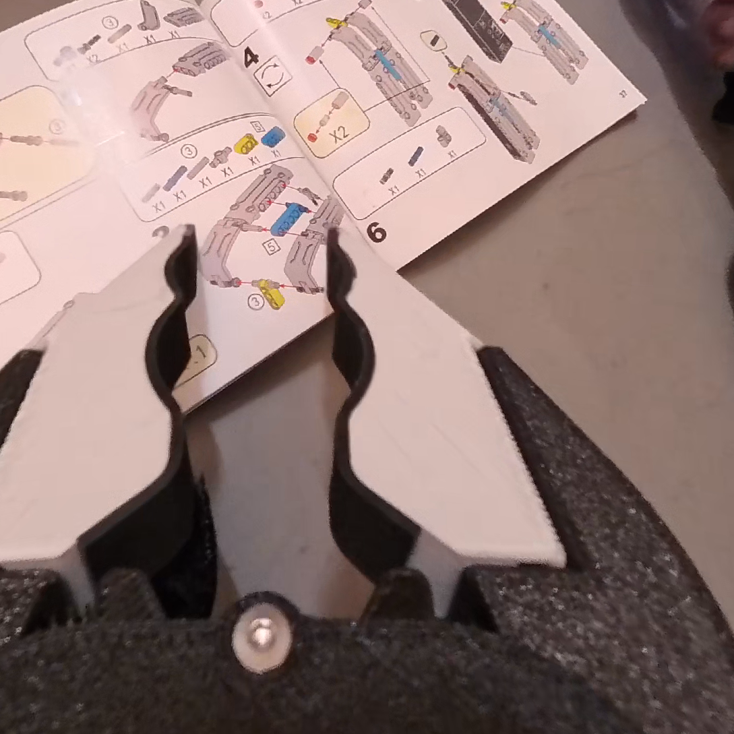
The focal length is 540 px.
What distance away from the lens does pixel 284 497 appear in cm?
16.5

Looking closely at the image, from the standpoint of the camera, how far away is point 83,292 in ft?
0.467

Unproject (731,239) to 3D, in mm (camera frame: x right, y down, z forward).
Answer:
(170, -66, 293)

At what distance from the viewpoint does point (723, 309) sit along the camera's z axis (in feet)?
0.907

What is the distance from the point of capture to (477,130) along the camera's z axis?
22.0 centimetres

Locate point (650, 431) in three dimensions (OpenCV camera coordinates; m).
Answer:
(0.103, 0.021, 0.238)

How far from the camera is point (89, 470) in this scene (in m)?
0.069

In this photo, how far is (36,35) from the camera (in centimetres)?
14.3

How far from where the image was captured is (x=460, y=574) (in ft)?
0.230

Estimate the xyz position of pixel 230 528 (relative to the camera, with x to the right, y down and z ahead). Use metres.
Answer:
(-0.041, 0.044, 0.156)

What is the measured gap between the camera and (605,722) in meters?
0.056

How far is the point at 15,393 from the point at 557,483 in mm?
78

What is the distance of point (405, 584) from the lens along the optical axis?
2.57 inches
